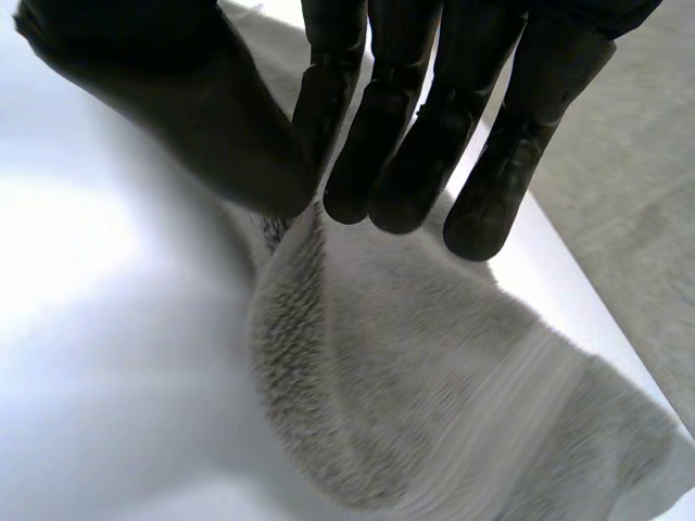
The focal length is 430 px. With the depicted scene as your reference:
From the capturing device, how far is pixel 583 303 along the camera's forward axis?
0.55 m

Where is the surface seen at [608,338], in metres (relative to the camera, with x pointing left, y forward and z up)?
(-0.336, 0.537, -0.103)

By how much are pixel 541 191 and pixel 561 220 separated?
0.194 ft

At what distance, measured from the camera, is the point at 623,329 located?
575 millimetres

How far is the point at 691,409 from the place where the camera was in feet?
1.70

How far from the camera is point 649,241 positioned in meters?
0.56

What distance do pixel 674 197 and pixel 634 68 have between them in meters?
0.19

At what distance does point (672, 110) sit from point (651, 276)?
218 mm

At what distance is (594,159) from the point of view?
62.0cm

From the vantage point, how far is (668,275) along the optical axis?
1.783 feet

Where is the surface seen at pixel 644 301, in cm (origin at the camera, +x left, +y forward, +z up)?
(-39.8, 56.1, -5.9)

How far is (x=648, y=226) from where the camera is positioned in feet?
1.85

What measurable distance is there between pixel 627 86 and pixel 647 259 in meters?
0.25

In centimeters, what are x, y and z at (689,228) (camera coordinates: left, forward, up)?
(-43.3, 53.1, 3.6)

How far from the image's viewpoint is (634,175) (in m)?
0.58

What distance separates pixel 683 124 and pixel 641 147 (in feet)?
0.16

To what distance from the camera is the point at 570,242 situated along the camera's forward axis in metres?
0.64

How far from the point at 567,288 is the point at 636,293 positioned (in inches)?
4.38
